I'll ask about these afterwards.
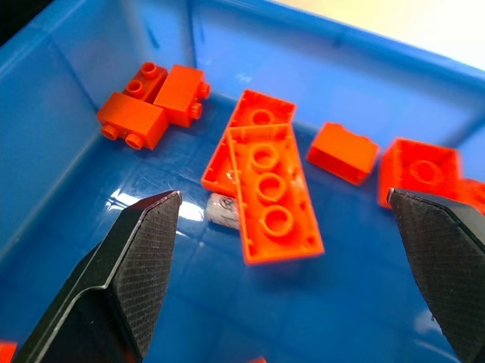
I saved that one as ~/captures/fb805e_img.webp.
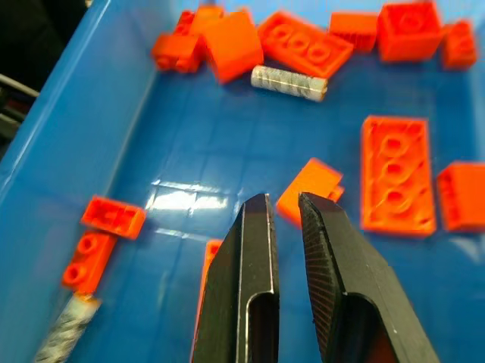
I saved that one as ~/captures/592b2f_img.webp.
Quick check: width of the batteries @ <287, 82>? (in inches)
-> 0.5 inches
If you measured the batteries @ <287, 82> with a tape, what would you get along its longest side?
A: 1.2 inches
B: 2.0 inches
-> B
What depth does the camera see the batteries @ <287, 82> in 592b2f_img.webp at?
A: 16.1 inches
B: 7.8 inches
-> B
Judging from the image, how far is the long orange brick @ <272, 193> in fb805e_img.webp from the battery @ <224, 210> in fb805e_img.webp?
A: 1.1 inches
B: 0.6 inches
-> A
